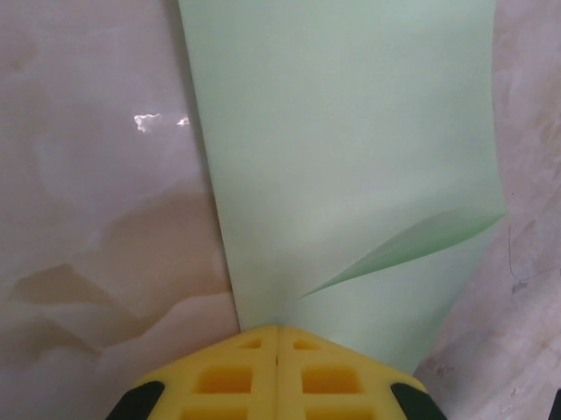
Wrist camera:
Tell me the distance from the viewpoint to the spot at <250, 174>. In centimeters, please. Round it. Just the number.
8
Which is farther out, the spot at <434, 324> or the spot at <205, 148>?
spot at <434, 324>
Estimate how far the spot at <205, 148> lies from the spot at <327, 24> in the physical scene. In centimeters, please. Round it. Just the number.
4
